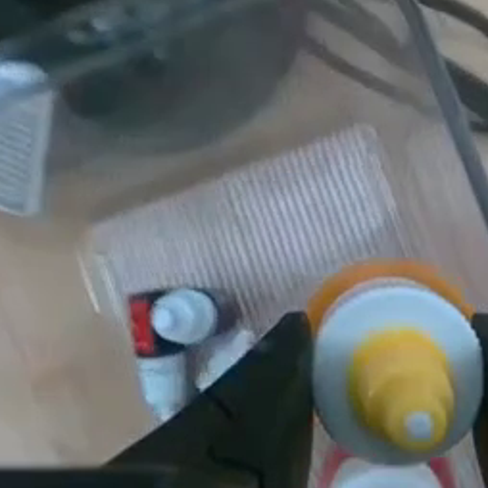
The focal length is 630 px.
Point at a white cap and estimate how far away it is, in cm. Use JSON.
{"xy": [187, 310], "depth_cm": 21.2}
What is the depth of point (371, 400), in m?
0.082
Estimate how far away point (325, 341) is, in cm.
9.1
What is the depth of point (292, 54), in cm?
23.7
